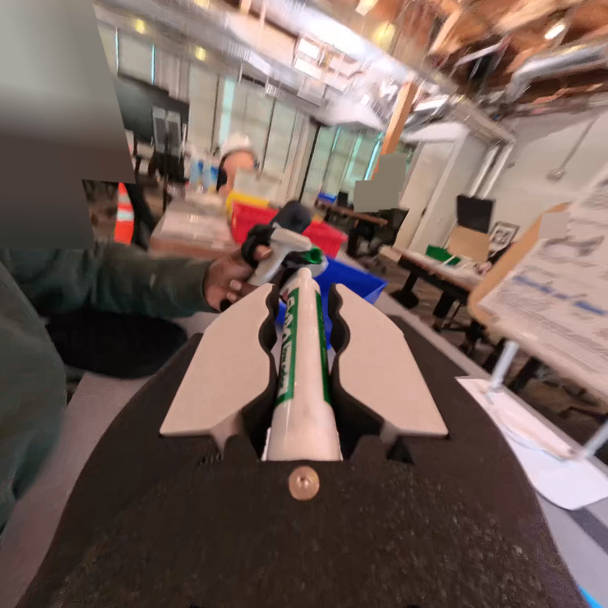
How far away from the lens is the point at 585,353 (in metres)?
0.34

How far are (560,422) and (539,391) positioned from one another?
35.9cm

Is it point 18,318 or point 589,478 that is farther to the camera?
point 589,478

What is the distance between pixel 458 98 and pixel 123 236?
4.54 metres

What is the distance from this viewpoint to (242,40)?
12.944ft

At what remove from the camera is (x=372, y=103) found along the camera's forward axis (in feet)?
15.12

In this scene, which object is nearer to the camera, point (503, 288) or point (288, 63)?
point (503, 288)

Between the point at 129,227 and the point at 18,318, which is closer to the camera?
the point at 18,318

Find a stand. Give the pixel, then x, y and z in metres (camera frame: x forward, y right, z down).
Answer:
(542,296), at (0.398, 0.373, -0.012)

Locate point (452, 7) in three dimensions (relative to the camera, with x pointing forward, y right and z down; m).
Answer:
(3.217, 1.871, -3.744)

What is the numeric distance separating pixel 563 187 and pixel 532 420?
4.97 metres

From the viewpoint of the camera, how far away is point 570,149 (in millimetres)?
3635

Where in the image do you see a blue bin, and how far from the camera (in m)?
(360, 279), 0.705 m

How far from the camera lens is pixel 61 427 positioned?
0.25 metres

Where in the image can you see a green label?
(291, 355)

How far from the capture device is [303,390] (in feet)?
0.24

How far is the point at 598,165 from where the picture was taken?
3375mm

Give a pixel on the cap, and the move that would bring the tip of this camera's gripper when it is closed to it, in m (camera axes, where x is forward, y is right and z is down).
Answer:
[314,257], offset (0.124, 0.011, -0.041)

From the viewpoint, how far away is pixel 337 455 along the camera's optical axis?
0.198 feet

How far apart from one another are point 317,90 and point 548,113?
3.70 metres

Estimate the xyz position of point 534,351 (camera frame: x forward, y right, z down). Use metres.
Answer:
(0.378, 0.341, 0.070)
